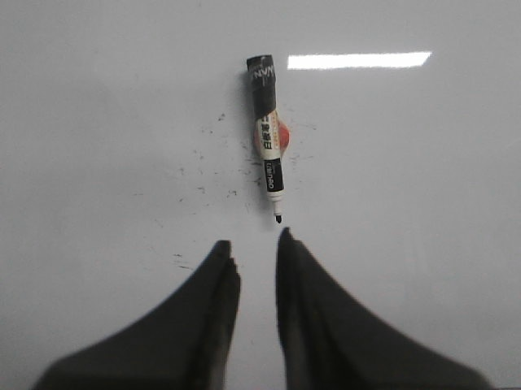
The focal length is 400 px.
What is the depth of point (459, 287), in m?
0.38
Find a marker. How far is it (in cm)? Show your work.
Position in the image: (259, 65)
Opposite edges: (259, 56), (280, 222)
Apparent span = sqrt((280 - 259)^2 + (222 - 56)^2) = 167 px
True span: about 13.6 cm
Distance from the camera = focal length * true span / apparent span = 400 * 13.6 / 167 = 32.6 cm
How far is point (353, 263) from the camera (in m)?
0.37
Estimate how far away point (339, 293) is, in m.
0.09
